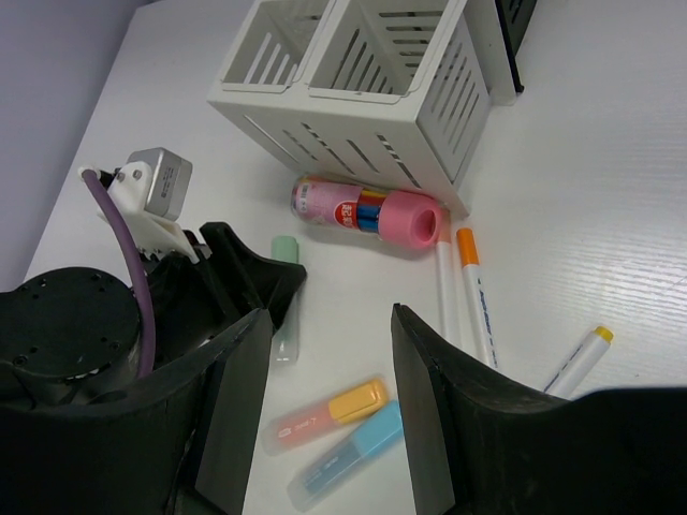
am i right that point 595,282 is further from camera than the orange marker at 327,416
(A) Yes
(B) No
-> B
am i right that point 130,314 is further from camera than point 381,187
(A) No
(B) Yes
-> A
am i right that point 572,379 is further from camera than point 473,234
(A) No
(B) Yes
-> A
Is the blue marker at 346,457 farther from the camera than point 426,90?
(A) No
(B) Yes
-> B
What's the range from the camera to the white box at 354,81?
(A) 306 millimeters
(B) 437 millimeters
-> A
Camera distance of point 144,134?
(A) 611 millimeters
(B) 1022 millimeters
-> A
Estimate the true distance between the blue marker at 346,457 and the orange marker at 327,416.
(A) 34 millimeters
(B) 19 millimeters
(C) 11 millimeters
(D) 6 millimeters
-> A
